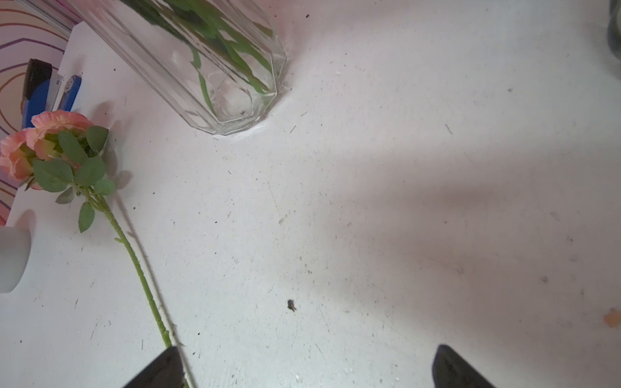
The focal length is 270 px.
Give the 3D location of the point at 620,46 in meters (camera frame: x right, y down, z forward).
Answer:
(0.152, -0.067, 0.135)

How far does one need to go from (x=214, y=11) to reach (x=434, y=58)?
15.6cm

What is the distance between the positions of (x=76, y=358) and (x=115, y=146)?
250mm

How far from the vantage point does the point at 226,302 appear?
0.717ft

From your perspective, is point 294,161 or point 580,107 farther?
point 294,161

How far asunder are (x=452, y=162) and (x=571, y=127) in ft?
0.190

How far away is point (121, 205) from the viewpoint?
1.083 feet

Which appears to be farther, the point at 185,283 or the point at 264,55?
the point at 185,283

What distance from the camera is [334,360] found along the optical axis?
0.549 ft

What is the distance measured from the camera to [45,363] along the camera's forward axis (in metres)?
0.320

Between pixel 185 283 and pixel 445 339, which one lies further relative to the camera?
pixel 185 283

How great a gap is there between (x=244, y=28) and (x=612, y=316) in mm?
266

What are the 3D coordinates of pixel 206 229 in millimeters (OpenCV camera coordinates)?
(-98, 32, 251)

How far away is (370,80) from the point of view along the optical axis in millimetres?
212

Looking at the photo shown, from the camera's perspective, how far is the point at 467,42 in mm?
184

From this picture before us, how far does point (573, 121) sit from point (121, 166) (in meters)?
0.441

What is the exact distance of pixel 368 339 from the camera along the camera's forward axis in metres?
0.162

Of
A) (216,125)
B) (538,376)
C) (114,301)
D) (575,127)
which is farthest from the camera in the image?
(114,301)

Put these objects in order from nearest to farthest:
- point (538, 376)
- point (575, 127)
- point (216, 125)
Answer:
1. point (538, 376)
2. point (575, 127)
3. point (216, 125)

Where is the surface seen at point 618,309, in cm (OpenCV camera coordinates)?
(13.9, 4.9, 11.9)

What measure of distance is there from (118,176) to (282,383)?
0.322 meters

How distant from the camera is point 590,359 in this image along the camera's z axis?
0.387 ft

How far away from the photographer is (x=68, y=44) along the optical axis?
58.6cm
